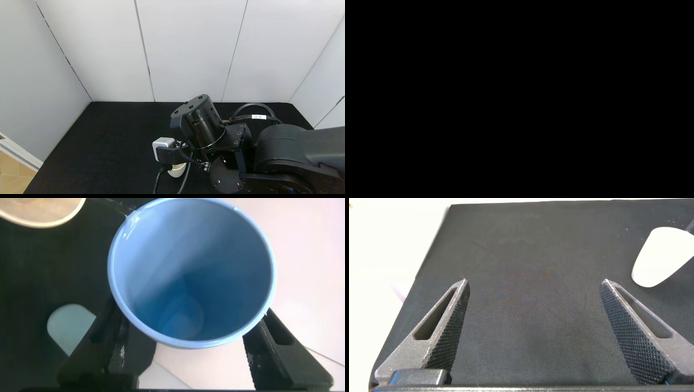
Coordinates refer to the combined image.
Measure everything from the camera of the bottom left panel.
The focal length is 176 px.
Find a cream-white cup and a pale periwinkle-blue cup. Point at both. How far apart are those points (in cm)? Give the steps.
Cream-white cup: at (40, 210), depth ≈ 14.6 cm
Pale periwinkle-blue cup: at (192, 268), depth ≈ 13.3 cm
Offset in the image plane ≈ 13.7 cm
Depth offset = 14.6 − 13.3 = 1.3 cm
Total distance = √(offset in the image plane² + depth offset²) = √(13.7² + 1.3²) = 13.8 cm
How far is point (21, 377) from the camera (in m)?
0.281
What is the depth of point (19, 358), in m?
0.265
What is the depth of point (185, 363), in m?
0.695
